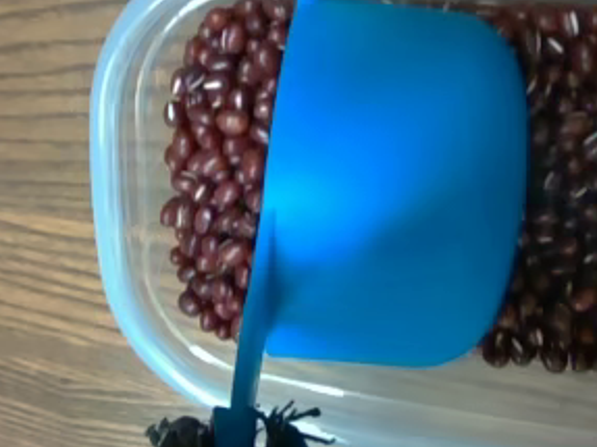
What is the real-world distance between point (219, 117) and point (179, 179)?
0.02 m

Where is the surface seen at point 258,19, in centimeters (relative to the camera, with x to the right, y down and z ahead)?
(-0.9, -4.5, 14.9)

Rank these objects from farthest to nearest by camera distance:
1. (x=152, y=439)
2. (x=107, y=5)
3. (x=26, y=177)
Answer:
(x=152, y=439), (x=26, y=177), (x=107, y=5)

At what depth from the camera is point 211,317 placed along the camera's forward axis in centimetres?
17.0

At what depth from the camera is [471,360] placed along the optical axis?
232mm

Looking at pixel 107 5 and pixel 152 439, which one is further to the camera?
pixel 152 439

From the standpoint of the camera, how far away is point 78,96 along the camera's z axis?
0.24 m

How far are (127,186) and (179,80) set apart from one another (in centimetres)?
2.9

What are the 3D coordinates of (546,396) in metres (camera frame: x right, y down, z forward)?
(0.081, 0.057, 0.229)

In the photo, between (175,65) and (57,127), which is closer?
(175,65)

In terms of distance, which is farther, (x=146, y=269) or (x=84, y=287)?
(x=84, y=287)

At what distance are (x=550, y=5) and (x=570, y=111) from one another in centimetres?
2.5

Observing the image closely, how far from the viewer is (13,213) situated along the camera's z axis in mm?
261

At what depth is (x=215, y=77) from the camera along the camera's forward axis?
0.16 m

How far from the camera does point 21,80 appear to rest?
24.1cm

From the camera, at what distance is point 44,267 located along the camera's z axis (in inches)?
10.43

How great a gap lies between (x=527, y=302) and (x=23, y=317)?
201mm

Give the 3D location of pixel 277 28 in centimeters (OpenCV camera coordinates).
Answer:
(-0.5, -4.3, 14.9)

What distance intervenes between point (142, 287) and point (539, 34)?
0.12m

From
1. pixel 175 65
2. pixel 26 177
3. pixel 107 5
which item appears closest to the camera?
pixel 175 65

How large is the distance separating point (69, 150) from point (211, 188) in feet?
0.34

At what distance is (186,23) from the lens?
0.492ft

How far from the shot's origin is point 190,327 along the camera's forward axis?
180 mm
